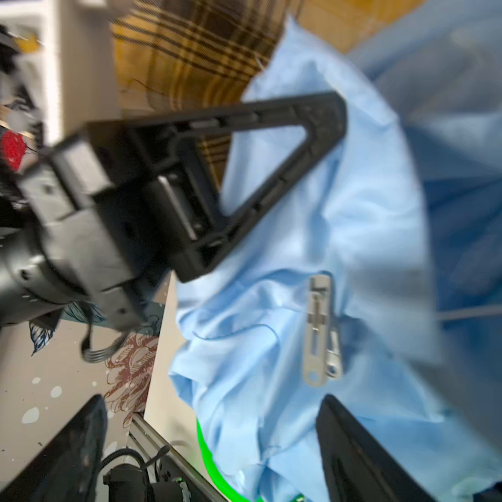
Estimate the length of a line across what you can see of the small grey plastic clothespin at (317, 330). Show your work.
True size ≈ 1.5 cm
Edge pixels: (305, 330), (338, 330)
Size in pixels = 338 - 305 = 33 px
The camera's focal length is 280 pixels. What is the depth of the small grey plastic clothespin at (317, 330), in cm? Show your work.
Distance from the camera = focal length · true size / size in pixels = 280 · 1.5 / 33 = 12.7 cm
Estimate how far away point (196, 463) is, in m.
0.479
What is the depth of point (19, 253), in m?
0.134
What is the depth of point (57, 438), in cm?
7.5
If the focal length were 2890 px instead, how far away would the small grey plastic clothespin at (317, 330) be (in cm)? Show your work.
Distance from the camera = focal length · true size / size in pixels = 2890 · 1.5 / 33 = 131.4 cm
